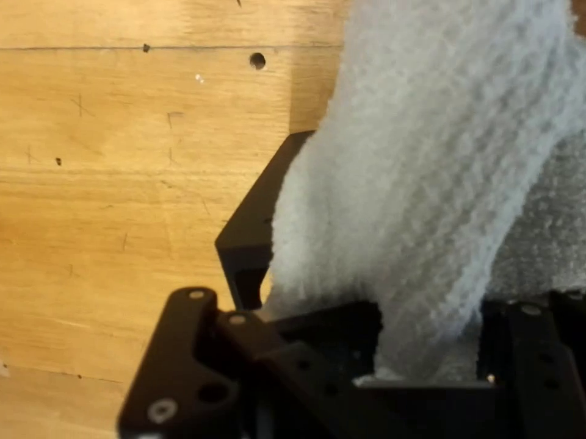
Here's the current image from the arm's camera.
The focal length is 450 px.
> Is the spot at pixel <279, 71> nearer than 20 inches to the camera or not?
yes
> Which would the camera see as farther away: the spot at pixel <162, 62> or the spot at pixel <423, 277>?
It's the spot at pixel <162, 62>.
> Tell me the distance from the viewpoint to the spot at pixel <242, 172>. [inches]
That's 11.7 inches.
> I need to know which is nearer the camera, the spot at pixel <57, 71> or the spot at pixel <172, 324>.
The spot at pixel <172, 324> is nearer the lens.
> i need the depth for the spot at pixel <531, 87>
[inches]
Around 3.7 inches.
